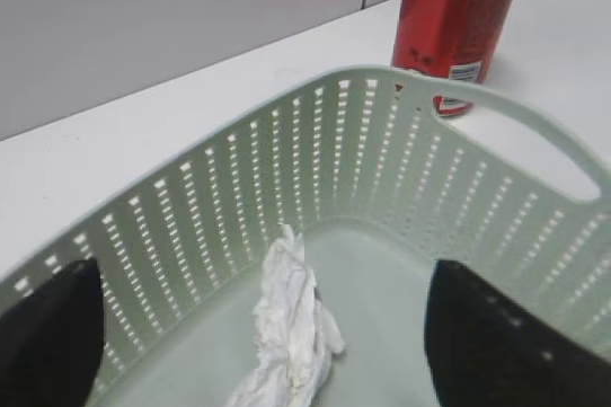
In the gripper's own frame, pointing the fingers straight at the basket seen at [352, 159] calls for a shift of 0.047 m to the right and 0.028 m down.
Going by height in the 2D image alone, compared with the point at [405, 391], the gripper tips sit higher.
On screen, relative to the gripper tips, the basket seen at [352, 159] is higher.
